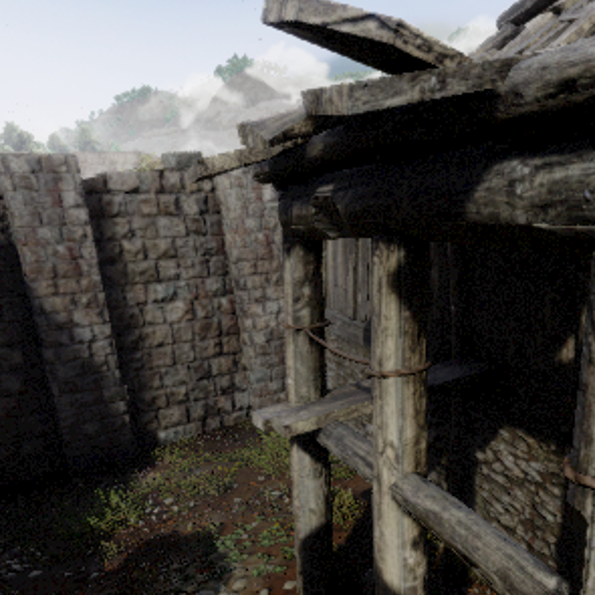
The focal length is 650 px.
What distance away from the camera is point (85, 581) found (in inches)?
373

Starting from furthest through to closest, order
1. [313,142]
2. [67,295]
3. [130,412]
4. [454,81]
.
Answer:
[130,412] → [67,295] → [313,142] → [454,81]

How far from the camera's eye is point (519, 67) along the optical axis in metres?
2.95

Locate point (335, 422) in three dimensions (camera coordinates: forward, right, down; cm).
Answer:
(627, 40, 123)

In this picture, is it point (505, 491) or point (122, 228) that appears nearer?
point (505, 491)

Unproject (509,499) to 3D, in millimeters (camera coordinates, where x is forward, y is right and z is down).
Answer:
(7070, 2476, 2363)

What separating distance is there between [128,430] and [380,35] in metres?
12.9

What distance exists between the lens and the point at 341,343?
11.7 metres

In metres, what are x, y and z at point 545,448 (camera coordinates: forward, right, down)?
(6.37, 2.62, 1.60)

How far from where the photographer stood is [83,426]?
14169mm

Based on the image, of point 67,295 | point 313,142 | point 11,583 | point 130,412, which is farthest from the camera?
point 130,412

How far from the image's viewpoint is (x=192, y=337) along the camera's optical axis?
15663 millimetres

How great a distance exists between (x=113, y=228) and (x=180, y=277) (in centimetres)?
171

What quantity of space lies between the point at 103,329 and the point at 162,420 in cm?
257

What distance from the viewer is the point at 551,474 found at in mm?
6295

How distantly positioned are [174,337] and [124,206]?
9.88 ft

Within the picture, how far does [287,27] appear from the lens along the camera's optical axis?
3232 millimetres

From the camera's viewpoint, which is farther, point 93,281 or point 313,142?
point 93,281

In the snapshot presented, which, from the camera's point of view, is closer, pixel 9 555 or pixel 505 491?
pixel 505 491

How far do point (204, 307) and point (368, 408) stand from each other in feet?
32.0

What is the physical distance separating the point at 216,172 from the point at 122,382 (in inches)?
383

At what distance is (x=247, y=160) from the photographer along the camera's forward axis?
18.9 feet

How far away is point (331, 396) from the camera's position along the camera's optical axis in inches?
268
